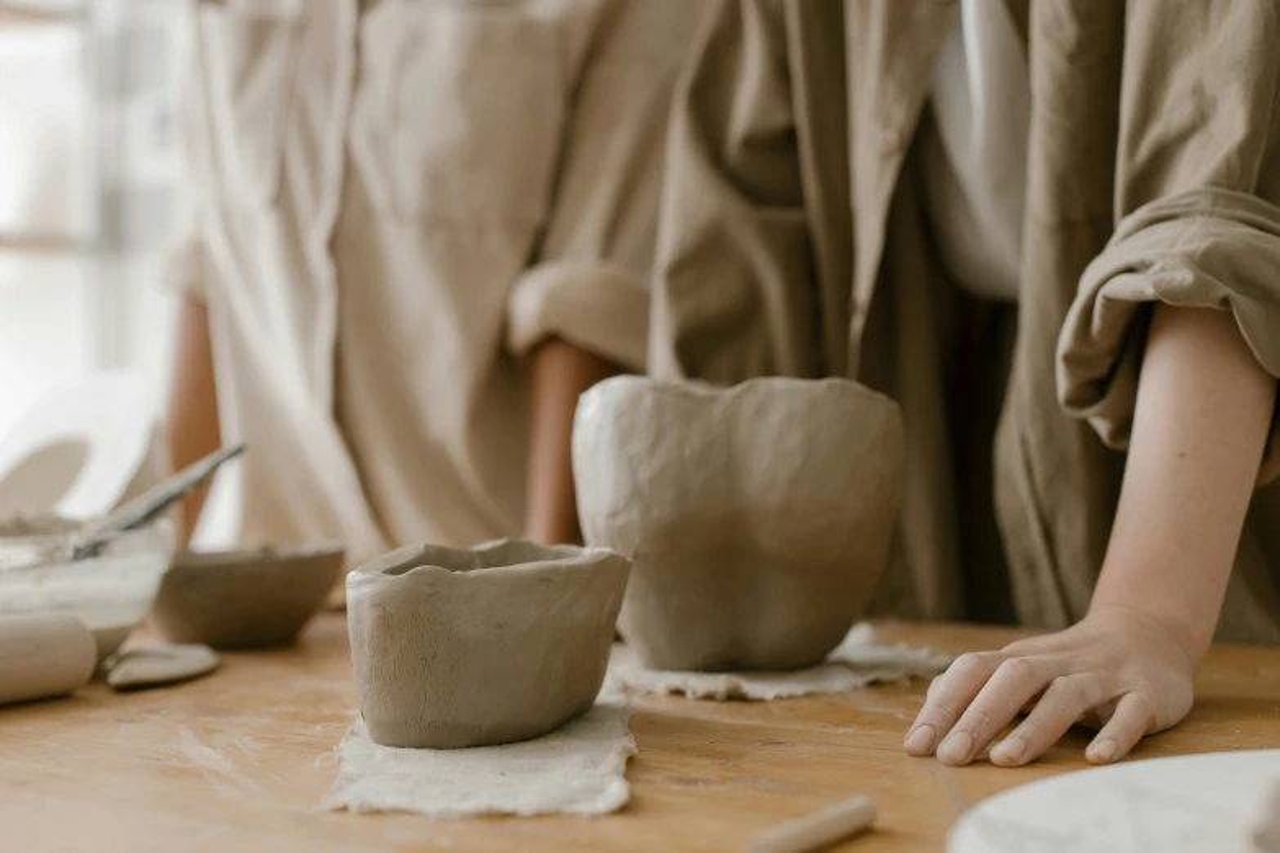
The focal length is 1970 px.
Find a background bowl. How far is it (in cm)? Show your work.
Location: (246, 595)
Edges: (151, 616), (337, 576)
Span in pixels = sqrt((337 - 151)**2 + (616 - 576)**2) = 190 px
Actual span ~ 12.1 cm
Depth = focal length * actual span / span in pixels = 1970 * 12.1 / 190 = 125.5 cm
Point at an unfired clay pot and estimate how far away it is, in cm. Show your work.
Location: (741, 513)
Edges: (577, 487), (891, 533)
Span in pixels = sqrt((891 - 577)**2 + (533 - 487)**2) = 317 px
Actual span ~ 17.6 cm
Depth = focal length * actual span / span in pixels = 1970 * 17.6 / 317 = 109.4 cm
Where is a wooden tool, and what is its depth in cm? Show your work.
Location: (151, 502)
Edges: (72, 553), (242, 445)
Span in pixels = sqrt((242 - 72)**2 + (553 - 445)**2) = 201 px
Actual span ~ 12.2 cm
Depth = focal length * actual span / span in pixels = 1970 * 12.2 / 201 = 119.6 cm
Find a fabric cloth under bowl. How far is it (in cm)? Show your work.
Location: (795, 683)
Edges: (605, 687), (948, 660)
Span in pixels = sqrt((948 - 605)**2 + (687 - 660)**2) = 344 px
Actual span ~ 19.4 cm
Depth = focal length * actual span / span in pixels = 1970 * 19.4 / 344 = 111.1 cm
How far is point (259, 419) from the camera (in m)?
1.719
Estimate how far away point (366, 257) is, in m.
1.635
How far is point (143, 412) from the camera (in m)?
1.361
